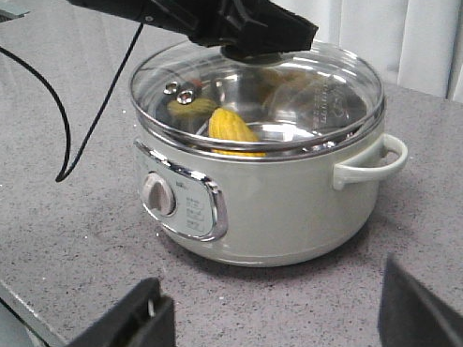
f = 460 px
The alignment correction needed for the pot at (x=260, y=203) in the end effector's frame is 0.9 centimeters left and 7.6 centimeters down.
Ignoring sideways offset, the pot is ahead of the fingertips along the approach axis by 24.3 centimeters.
